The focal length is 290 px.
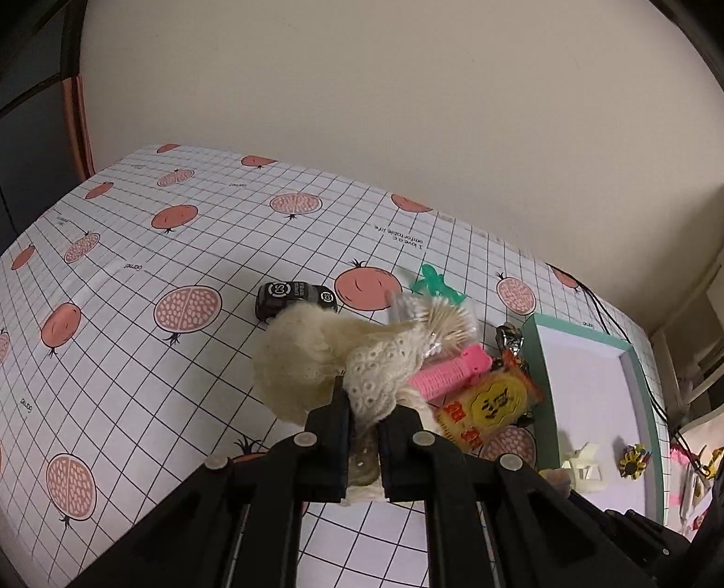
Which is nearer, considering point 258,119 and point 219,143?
point 258,119

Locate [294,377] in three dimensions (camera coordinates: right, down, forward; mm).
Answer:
(-32, 39, 127)

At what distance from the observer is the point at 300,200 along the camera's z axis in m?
0.392

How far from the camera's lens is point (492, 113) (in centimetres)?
34.2

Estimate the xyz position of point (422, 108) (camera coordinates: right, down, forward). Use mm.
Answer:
(97, -296, 378)

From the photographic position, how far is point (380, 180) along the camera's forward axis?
475mm

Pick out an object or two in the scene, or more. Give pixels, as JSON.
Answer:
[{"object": "cream lace cloth", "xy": [378, 373]}]

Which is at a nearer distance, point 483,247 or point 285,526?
point 285,526

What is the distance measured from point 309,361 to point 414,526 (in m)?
0.147

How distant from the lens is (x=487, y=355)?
0.717 ft

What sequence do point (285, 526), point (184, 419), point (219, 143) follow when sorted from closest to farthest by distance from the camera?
point (285, 526) < point (184, 419) < point (219, 143)

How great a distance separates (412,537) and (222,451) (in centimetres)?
14.8

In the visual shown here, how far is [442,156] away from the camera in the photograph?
1.363 ft

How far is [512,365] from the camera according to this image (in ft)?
0.655

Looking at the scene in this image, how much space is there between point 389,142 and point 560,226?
32.9 cm

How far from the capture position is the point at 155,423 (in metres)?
0.161

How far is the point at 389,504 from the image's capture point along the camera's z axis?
0.159m

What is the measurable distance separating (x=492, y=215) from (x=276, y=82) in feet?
1.540
